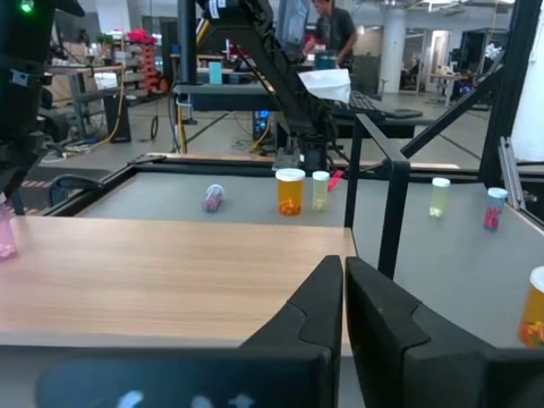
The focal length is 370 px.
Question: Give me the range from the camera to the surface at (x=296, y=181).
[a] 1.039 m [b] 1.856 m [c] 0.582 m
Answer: c

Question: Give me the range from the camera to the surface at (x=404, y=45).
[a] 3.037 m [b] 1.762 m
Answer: a

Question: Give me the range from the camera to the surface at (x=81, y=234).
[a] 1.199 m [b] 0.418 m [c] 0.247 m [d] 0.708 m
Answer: b

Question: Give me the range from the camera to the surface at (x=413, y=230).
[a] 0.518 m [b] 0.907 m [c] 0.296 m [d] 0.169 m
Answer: a

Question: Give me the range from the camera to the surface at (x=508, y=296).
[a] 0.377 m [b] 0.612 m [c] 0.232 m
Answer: a

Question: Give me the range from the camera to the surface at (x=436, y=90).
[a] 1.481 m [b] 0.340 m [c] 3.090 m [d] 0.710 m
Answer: c

